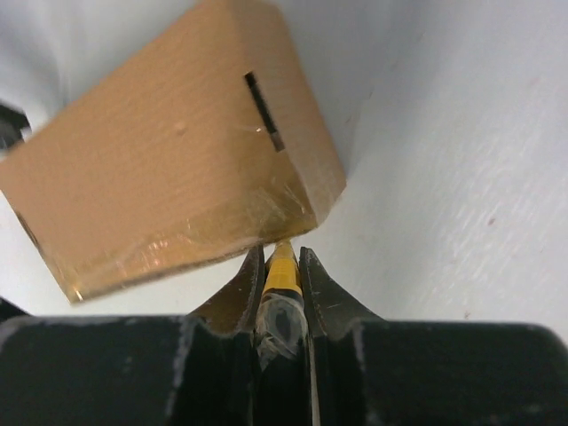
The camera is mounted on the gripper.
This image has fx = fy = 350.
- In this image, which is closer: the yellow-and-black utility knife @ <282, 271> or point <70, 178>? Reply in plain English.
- Looking at the yellow-and-black utility knife @ <282, 271> and point <70, 178>, the camera sits closer to the yellow-and-black utility knife @ <282, 271>.
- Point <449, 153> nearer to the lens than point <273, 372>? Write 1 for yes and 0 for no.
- 0
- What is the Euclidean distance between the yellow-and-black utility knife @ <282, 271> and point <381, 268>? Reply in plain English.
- Taking depth into account, the yellow-and-black utility knife @ <282, 271> and point <381, 268> are 10 centimeters apart.
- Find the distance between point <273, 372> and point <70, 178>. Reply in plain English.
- A string stretched from point <273, 372> to point <70, 178> would measure 16 centimeters.
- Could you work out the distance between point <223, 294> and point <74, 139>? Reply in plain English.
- A string stretched from point <223, 294> to point <74, 139> would measure 13 centimeters.
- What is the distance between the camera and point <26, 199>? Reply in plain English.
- Point <26, 199> has a depth from the camera of 20 centimeters.
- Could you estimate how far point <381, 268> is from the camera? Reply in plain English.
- The z-distance from the camera to point <381, 268> is 19 centimeters.
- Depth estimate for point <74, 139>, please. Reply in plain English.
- The estimated depth of point <74, 139> from the camera is 17 centimeters.
